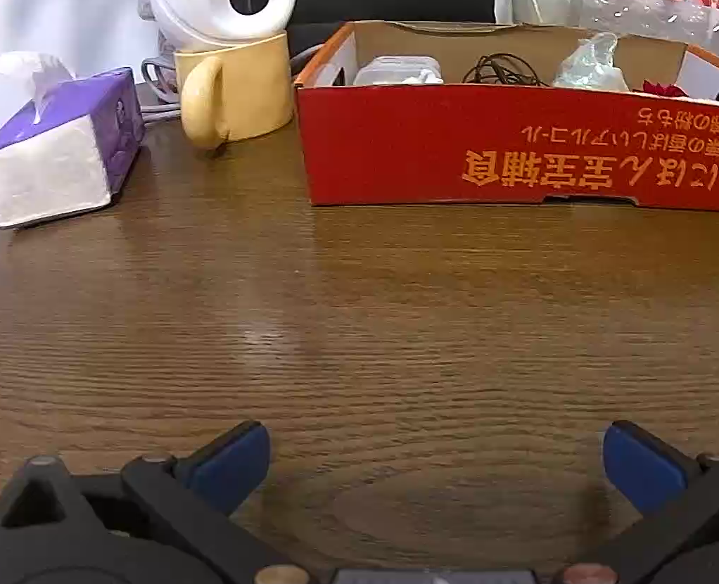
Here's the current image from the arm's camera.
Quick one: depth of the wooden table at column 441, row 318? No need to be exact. The depth of the wooden table at column 441, row 318 is 22 cm.
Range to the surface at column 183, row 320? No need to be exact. The photo places the surface at column 183, row 320 at a depth of 23 cm.
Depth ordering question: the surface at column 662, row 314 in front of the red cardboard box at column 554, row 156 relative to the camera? yes
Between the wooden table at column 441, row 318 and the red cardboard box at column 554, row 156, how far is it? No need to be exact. Going straight from the red cardboard box at column 554, row 156 to the wooden table at column 441, row 318 covers 12 cm.
